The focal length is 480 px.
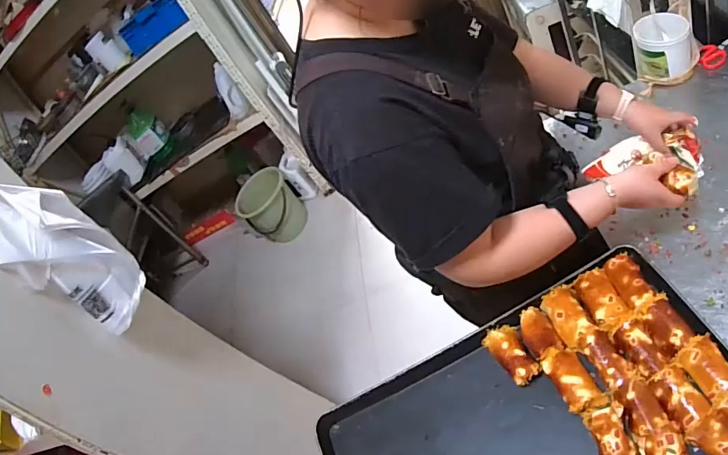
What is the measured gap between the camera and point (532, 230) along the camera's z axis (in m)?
0.59

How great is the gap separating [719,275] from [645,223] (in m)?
0.17

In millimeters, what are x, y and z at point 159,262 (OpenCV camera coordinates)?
(-1230, 215, 2676)

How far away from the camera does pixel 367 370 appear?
5.500 feet

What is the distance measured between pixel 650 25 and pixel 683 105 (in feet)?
0.63

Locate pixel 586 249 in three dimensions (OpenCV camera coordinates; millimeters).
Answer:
(357, 38, 723)

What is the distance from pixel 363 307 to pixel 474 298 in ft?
3.81

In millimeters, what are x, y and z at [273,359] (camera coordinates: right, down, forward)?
(-371, 497, 1794)

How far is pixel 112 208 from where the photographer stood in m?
1.95

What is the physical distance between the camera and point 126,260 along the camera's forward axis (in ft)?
3.01

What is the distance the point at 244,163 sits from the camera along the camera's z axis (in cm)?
263.9

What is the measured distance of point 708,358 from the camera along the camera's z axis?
19.39 inches

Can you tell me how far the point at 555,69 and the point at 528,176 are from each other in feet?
0.87

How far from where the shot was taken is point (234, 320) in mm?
2106

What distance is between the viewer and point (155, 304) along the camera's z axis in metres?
1.67

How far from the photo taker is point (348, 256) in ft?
7.11

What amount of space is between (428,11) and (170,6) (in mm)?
1394
